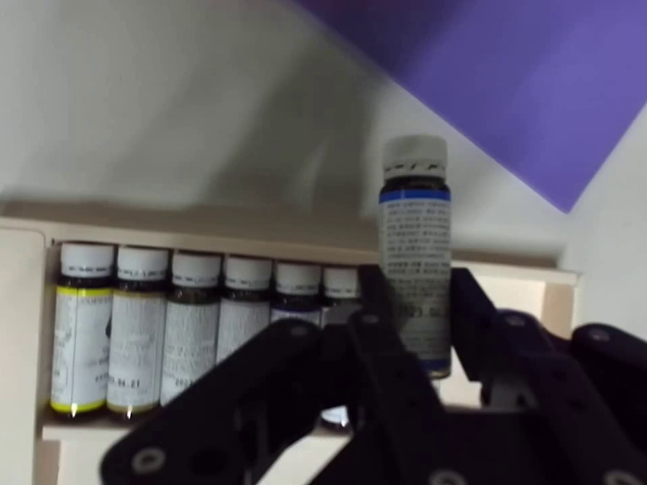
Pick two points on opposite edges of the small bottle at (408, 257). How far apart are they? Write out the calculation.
Physical size ≈ 2.3 cm
Opposite edges: (379, 257), (451, 257)
Apparent size = 451 - 379 = 72 px
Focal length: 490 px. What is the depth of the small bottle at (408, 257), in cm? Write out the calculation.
Depth = focal length × physical size / apparent size = 490 × 2.3 / 72 = 15.7 cm
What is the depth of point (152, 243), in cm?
22.2
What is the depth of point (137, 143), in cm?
23.4
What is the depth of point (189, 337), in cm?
22.2
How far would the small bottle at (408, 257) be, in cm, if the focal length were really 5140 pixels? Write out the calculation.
Depth = focal length × physical size / apparent size = 5140 × 2.3 / 72 = 164.2 cm
